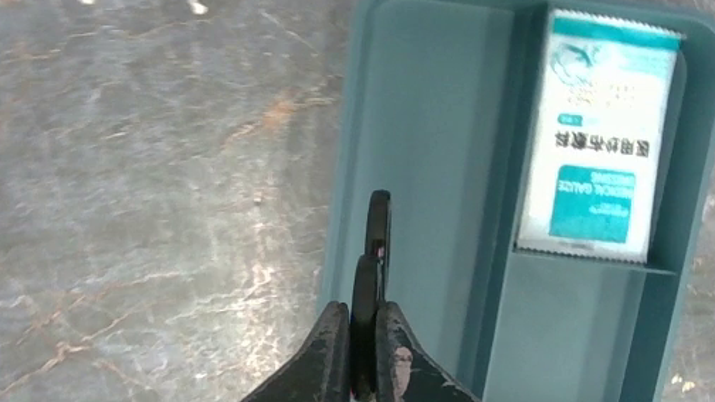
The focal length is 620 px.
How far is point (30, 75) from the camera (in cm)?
26.9
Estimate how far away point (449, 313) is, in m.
0.291
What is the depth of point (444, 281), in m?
0.288
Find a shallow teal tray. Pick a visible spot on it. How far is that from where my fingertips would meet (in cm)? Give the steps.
Where the fingertips would meet: pixel (363, 313), depth ≈ 14.9 cm
Shallow teal tray: pixel (548, 327), depth ≈ 29.4 cm
Ahead = object depth - fingertip depth = 29.4 - 14.9 = 14.5 cm
Right of the fingertips ≈ 8.7 cm
Down from the fingertips ≈ 2.5 cm
Distance = sqrt(ahead^2 + right^2 + down^2) = sqrt(14.5^2 + 8.7^2 + 2.5^2) = 17.1 cm
